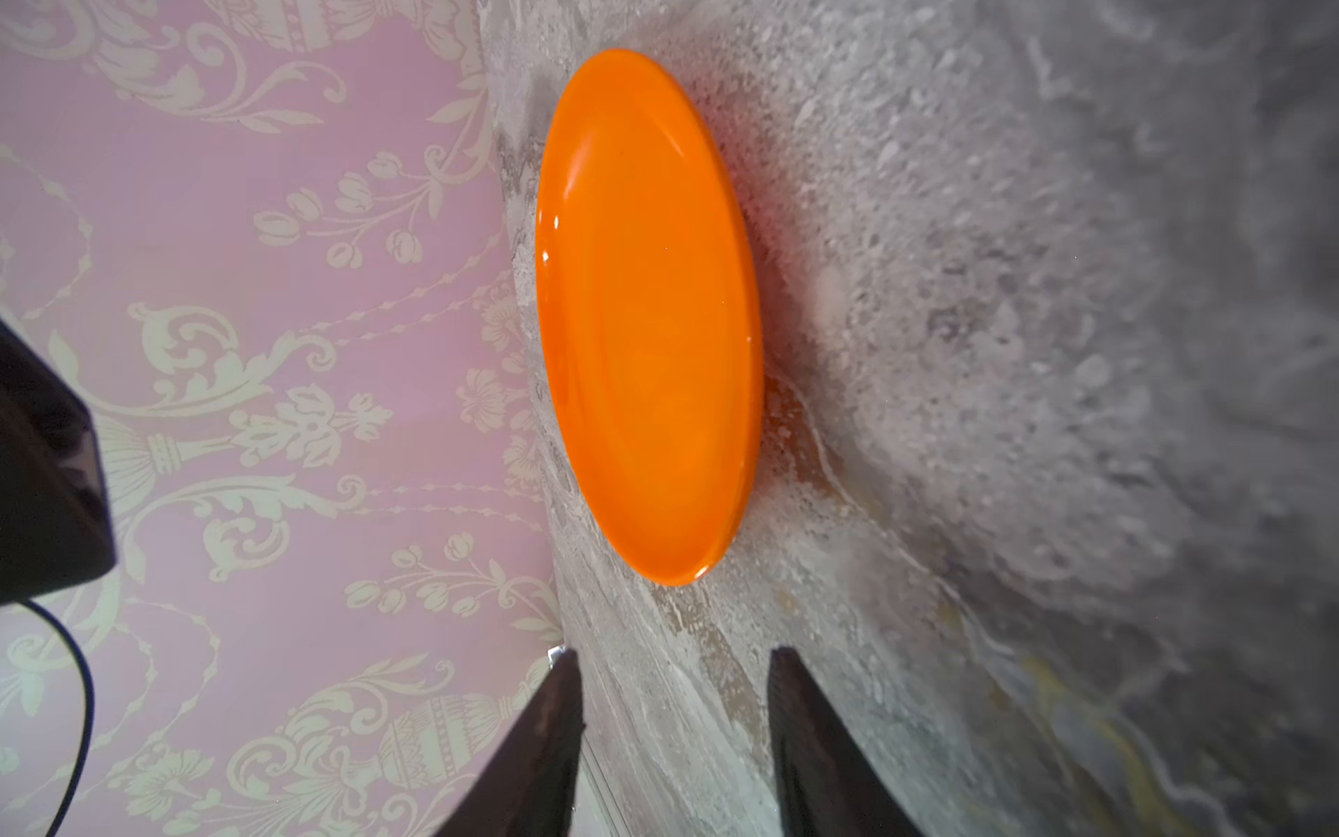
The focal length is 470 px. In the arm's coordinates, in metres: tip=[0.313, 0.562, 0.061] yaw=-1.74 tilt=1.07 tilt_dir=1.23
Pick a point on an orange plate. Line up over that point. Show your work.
Orange plate: at (644, 263)
Where the gripper would land: (820, 608)
Error right in the picture ≈ -0.066 m
Error up in the picture ≈ 0.074 m
Picture right, in the arm's axes = (cos(yaw), sin(yaw)) = (cos(-1.74), sin(-1.74)) = (-0.168, -0.986)
Picture up, in the arm's axes = (-sin(yaw), cos(yaw)) = (0.986, -0.168)
Move = error right × picture right + error up × picture up = -0.066 × (-0.168, -0.986) + 0.074 × (0.986, -0.168) = (0.084, 0.053) m
New position = tip + move = (0.313, 0.562) + (0.084, 0.053) = (0.397, 0.615) m
Length of the move = √(0.084² + 0.053²) = 0.099 m
Lined up to begin with (within 0.02 m)? 0.099 ≥ 0.02, so no
